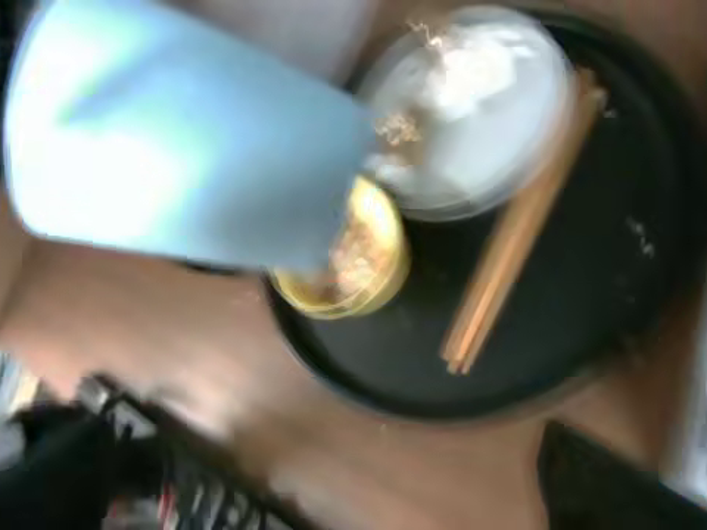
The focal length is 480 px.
In this picture, how far from the camera is the grey plate located at (476, 118)? A rough figure will do. Answer: Estimated at 42 centimeters.
Give me the depth of the point at (505, 239). A rough figure will do. Answer: 38 centimeters, roughly.
Depth-wise, the point at (302, 25) or the white tissue located at (483, 74): which comes first? Answer: It looks like the white tissue located at (483, 74) is nearer.
Distance from camera to the point at (174, 304): does it exceed 30 centimeters? True or false? Answer: true
From the camera, how far is the point at (130, 146)? A rough figure will do. Answer: Its depth is about 13 centimeters.
What is the true 3D distance from the point at (672, 286) to the grey plate located at (476, 118)? A rough figure will do. Answer: It's about 20 centimeters.
What depth does the camera see the point at (672, 286) at? A rough figure will do. Answer: The camera is 31 centimeters from the point at (672, 286).
State how much farther from the camera the point at (121, 408) is than the point at (394, 290). A rough figure will do. Answer: by 11 centimeters
